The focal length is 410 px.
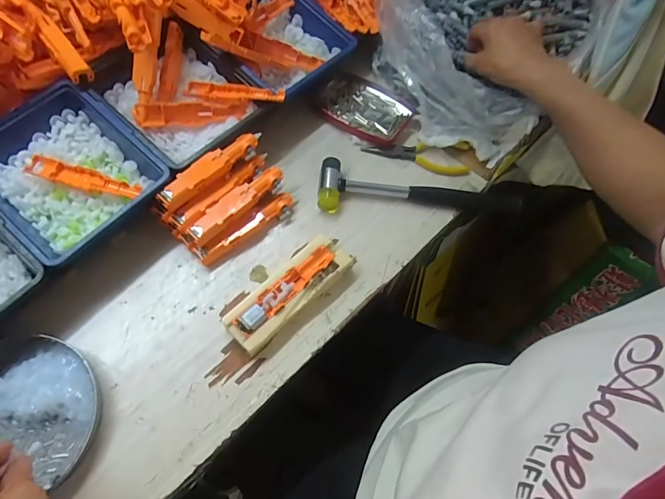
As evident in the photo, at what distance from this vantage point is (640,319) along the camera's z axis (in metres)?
0.26

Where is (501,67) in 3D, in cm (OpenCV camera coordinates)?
(17.7, -19.1, 45.3)

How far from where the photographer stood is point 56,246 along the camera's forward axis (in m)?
0.38

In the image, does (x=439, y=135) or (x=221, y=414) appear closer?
(x=221, y=414)

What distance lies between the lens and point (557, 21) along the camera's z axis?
20.88 inches

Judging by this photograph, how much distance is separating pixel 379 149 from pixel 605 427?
0.38 meters

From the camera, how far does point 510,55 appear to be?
1.452 ft

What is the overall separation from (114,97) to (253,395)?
368 millimetres

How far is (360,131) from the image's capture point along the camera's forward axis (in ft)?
1.69

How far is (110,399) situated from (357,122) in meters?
0.42

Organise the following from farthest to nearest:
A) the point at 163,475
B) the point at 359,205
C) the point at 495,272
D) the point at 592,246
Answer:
the point at 495,272
the point at 592,246
the point at 359,205
the point at 163,475

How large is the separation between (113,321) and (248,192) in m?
0.19

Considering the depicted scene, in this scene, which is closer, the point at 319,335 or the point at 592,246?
the point at 319,335

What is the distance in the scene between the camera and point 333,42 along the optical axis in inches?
21.01

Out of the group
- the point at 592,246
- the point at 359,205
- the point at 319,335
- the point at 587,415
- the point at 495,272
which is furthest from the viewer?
the point at 495,272

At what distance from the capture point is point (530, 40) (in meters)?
0.46

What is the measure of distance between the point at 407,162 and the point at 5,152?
437mm

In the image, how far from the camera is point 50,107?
16.69 inches

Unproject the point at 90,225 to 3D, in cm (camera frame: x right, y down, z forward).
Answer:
(-24.3, -2.4, 39.6)

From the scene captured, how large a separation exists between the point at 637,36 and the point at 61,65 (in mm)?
575

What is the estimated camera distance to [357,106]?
54.4 cm

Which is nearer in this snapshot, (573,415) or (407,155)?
(573,415)

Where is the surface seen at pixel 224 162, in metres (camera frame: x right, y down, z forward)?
(-0.114, -0.089, 0.422)
